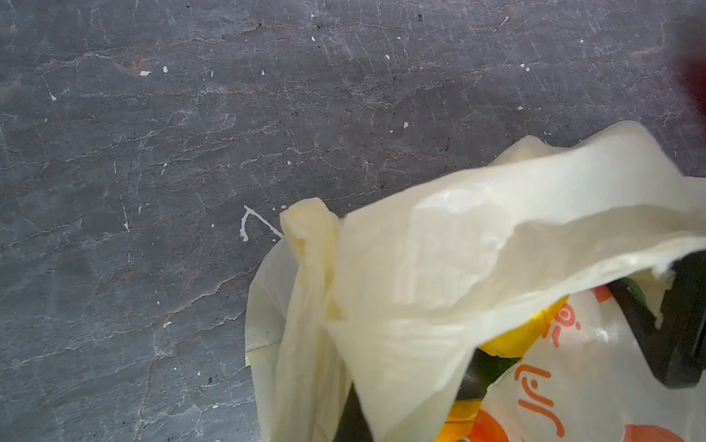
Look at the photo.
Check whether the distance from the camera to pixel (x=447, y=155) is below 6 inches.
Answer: No.
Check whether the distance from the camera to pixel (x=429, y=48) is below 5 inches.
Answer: No.
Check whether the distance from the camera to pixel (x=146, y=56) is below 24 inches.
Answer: Yes.
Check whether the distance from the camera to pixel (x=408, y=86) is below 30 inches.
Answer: Yes.
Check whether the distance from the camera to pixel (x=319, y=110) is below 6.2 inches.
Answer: No.
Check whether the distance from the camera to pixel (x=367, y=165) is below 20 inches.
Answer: Yes.
